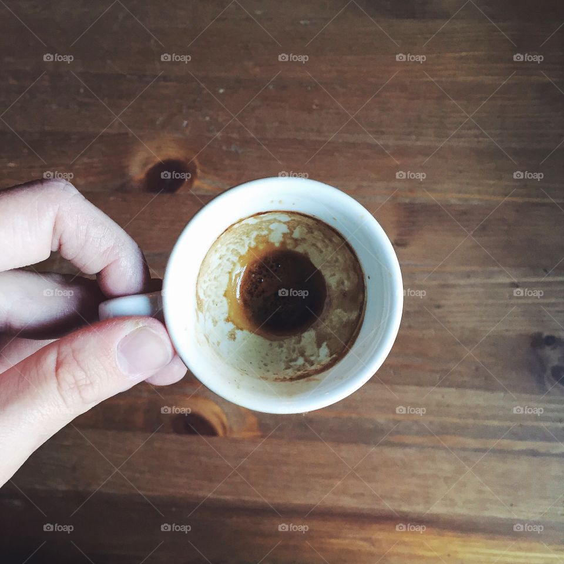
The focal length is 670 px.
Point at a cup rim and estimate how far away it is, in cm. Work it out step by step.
Pixel: (346, 382)
Endpoints: (233, 187), (346, 396)
Apparent size = √((346 − 233)² + (396 − 187)²) = 238 px
Actual size ≈ 5.9 cm
Depth = focal length × actual size ÷ apparent size = 670 × 5.9 ÷ 238 = 16.6 cm
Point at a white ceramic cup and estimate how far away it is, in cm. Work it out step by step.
Pixel: (187, 306)
Endpoints: (100, 308), (400, 287)
Apparent size = √((400 − 100)² + (308 − 287)²) = 301 px
Actual size ≈ 7.6 cm
Depth = focal length × actual size ÷ apparent size = 670 × 7.6 ÷ 301 = 16.9 cm
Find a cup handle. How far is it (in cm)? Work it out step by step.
Pixel: (133, 306)
Endpoints: (98, 309), (162, 304)
Apparent size = √((162 − 98)² + (309 − 304)²) = 64 px
Actual size ≈ 1.7 cm
Depth = focal length × actual size ÷ apparent size = 670 × 1.7 ÷ 64 = 17.8 cm
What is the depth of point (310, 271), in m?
0.20
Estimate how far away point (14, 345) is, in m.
0.22
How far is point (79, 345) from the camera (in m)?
0.17
